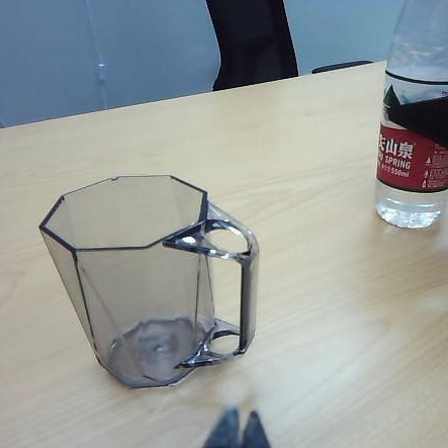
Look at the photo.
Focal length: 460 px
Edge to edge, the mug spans 10 cm.
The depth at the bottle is 37 cm.
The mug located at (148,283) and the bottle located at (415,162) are 24 cm apart.
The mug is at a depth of 22 cm.
